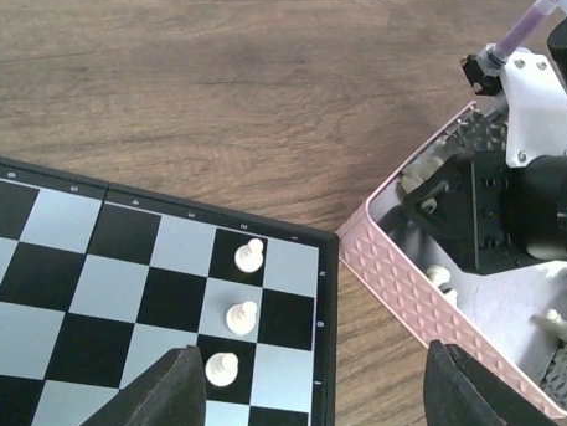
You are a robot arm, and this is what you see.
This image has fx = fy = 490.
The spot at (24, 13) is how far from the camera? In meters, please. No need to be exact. about 0.34 meters
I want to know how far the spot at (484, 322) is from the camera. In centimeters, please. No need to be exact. about 33 centimeters
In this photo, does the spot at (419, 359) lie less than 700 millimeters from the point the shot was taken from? yes
